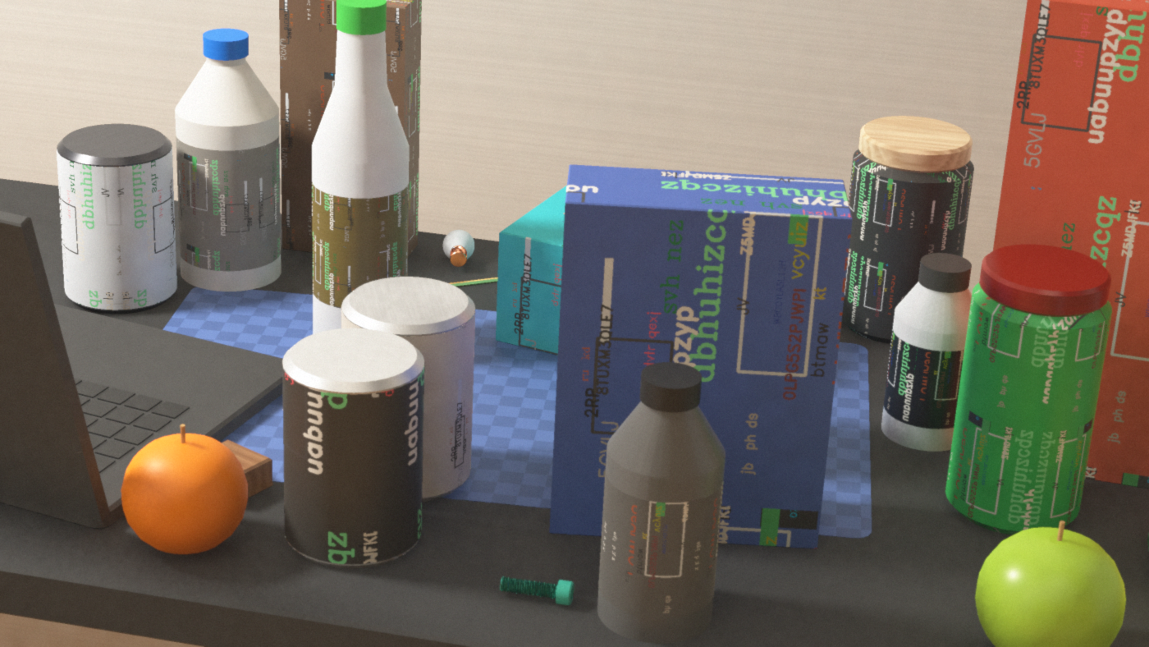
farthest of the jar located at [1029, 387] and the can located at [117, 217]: The can
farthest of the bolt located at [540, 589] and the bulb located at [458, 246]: The bulb
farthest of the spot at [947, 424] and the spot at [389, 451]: The spot at [947, 424]
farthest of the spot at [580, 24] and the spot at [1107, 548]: The spot at [580, 24]
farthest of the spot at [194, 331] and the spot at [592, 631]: The spot at [194, 331]
